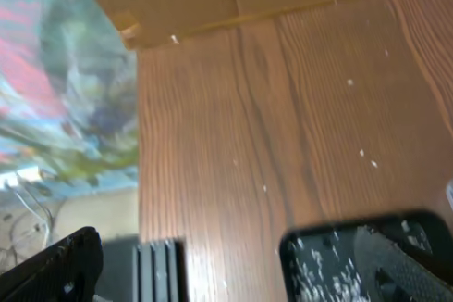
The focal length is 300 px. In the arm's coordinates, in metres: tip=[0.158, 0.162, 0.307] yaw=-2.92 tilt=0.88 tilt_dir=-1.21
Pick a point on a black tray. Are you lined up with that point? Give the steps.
Black tray: at (321, 275)
Spot straight below the gripper: (265, 262)
Gap right in the picture ≈ 0.066 m
Gap up in the picture ≈ -0.015 m
Picture right, in the arm's axes = (cos(yaw), sin(yaw)) = (cos(-2.92), sin(-2.92)) = (-0.976, -0.220)
Picture up, in the arm's axes = (-sin(yaw), cos(yaw)) = (0.220, -0.976)
Move = gap right × picture right + gap up × picture up = 0.066 × (-0.976, -0.220) + (-0.015) × (0.220, -0.976) = (-0.068, 0.000) m
Goal = tip + move = (0.158, 0.162) + (-0.068, 0.000) = (0.090, 0.162) m
Distance to move = √((-0.068)² + 0.000²) = 0.068 m
Lined up (within 0.02 m)? 0.068 ≥ 0.02, so no
